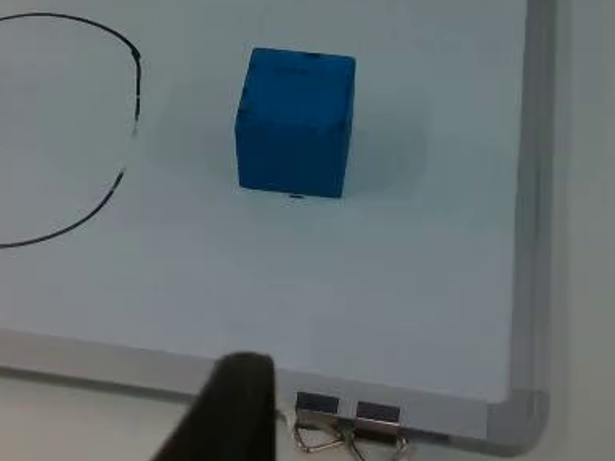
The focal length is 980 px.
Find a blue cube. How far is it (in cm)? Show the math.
Location: (293, 129)
Endpoints: (286, 191), (300, 54)
Apparent size = sqrt((300 - 286)^2 + (191 - 54)^2) = 138 px
Physical size: about 6.6 cm
Depth = focal length * physical size / apparent size = 980 * 6.6 / 138 = 46.9 cm
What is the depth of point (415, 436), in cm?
39.8
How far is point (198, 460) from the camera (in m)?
0.09
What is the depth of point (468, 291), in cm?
43.5
